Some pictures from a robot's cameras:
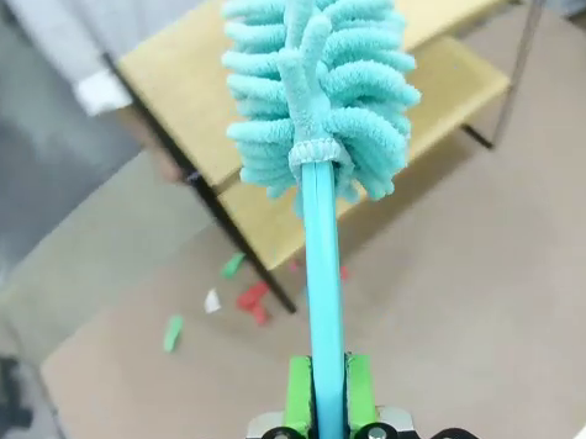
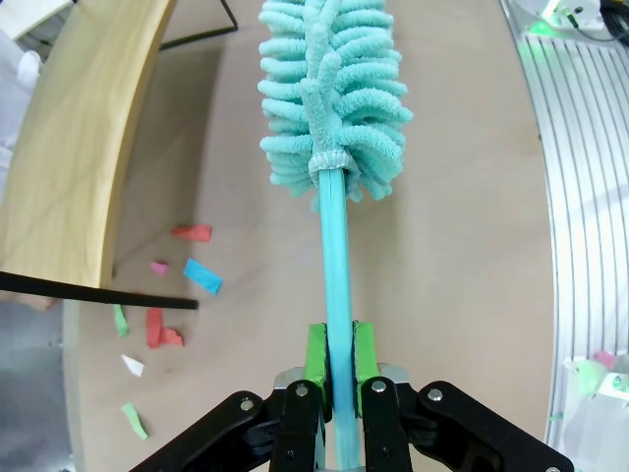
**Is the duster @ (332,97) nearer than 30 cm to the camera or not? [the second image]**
Yes.

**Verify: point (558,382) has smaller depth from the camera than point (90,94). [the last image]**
No.

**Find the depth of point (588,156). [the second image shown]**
47.1 cm.

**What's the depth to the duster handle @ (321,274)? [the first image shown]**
12.5 cm.

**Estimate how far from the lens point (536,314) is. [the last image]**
32.3 cm.

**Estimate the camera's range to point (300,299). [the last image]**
37.0 cm.

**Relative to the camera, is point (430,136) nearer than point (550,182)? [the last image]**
Yes.

